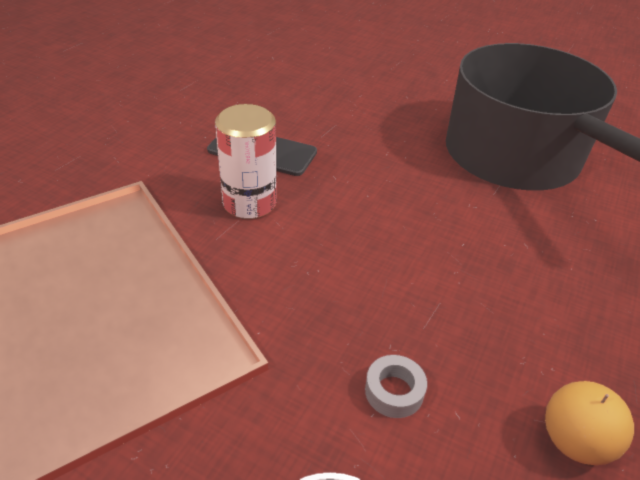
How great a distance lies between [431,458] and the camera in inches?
18.74

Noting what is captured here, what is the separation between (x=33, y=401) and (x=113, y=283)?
14.4 cm

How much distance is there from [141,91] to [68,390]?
54.6 centimetres

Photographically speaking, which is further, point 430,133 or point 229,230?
point 430,133

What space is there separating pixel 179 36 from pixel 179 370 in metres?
0.742

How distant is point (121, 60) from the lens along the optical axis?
97.9 cm

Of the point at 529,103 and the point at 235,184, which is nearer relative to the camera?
the point at 235,184

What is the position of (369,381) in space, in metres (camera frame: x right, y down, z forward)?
(0.044, 0.125, 0.506)

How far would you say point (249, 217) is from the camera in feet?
2.239

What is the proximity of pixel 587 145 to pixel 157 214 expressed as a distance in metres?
0.545

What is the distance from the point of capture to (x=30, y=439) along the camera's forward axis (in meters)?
0.470

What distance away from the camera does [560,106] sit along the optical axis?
33.27 inches

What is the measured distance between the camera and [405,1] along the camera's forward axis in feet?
4.067

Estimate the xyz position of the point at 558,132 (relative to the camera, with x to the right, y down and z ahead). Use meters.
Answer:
(0.289, -0.130, 0.693)

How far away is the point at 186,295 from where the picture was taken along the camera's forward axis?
59.2cm

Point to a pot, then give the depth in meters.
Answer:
(525, 135), 0.702 meters

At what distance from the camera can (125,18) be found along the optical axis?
1.109 m

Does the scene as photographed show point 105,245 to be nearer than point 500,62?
Yes
